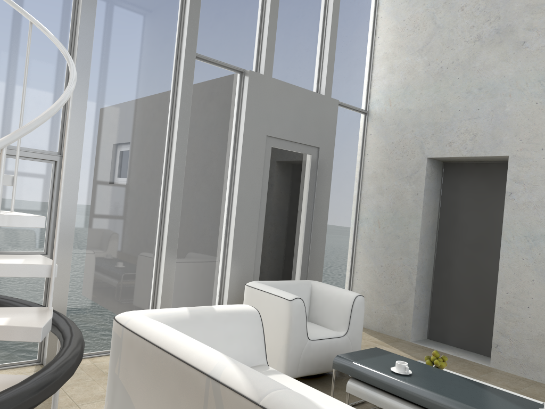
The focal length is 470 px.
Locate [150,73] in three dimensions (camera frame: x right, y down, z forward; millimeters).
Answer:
(-1063, -1137, 4106)

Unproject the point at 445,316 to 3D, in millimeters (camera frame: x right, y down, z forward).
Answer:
(1987, 1283, 5429)

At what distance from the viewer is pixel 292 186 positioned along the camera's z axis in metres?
5.18

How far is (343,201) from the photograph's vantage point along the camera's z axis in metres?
5.87

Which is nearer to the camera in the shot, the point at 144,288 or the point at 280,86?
the point at 144,288

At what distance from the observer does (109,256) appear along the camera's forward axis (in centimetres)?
395

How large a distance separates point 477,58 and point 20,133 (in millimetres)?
4763

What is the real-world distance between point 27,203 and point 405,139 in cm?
406

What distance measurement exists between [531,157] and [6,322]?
4524 millimetres

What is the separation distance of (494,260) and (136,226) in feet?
12.2

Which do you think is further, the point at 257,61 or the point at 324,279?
the point at 324,279

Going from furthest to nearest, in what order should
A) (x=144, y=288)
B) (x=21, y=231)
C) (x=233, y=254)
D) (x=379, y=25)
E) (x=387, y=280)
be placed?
(x=379, y=25) > (x=387, y=280) > (x=233, y=254) > (x=144, y=288) > (x=21, y=231)

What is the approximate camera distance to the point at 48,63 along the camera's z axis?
3564mm

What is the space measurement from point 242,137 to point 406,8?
2794mm

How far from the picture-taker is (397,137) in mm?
5686

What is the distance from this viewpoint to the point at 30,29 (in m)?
2.61

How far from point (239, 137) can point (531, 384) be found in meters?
3.54

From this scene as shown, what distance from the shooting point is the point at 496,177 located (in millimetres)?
5112

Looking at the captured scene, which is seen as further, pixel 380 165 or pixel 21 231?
pixel 380 165

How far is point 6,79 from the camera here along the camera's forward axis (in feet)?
11.1

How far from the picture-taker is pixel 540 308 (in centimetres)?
437

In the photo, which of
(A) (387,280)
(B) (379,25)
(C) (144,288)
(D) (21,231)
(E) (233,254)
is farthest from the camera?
(B) (379,25)

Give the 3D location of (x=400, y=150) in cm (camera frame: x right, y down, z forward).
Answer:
(153, -64, 564)
